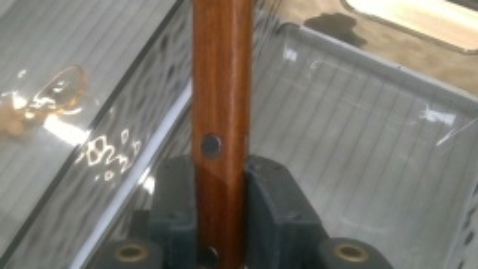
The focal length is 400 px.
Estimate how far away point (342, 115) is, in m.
0.254
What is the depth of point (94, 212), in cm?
22.3
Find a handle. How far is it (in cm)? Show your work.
Location: (221, 78)
Opposite edges: (193, 120), (248, 120)
Size in the image = 248 - 193 = 55 px
True size: about 1.2 cm
Distance from the camera = focal length * true size / size in the image = 400 * 1.2 / 55 = 8.7 cm
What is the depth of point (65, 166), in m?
0.171
